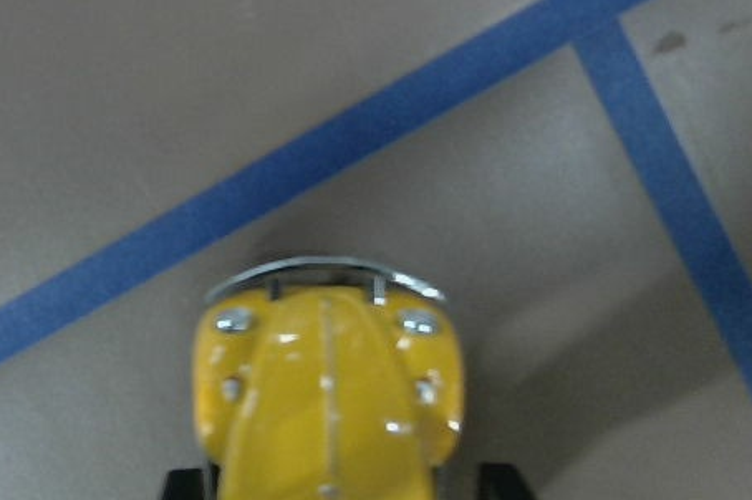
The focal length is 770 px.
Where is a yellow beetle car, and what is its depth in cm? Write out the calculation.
Position in the image: (328, 363)
Endpoints: (201, 444), (456, 444)
Size in pixels = 456 - 201 = 255 px
Real size ~ 4.8 cm
Distance = focal length * real size / size in pixels = 770 * 4.8 / 255 = 14.5 cm
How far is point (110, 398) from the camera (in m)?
0.165
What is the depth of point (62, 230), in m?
0.161
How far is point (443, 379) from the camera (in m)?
0.144
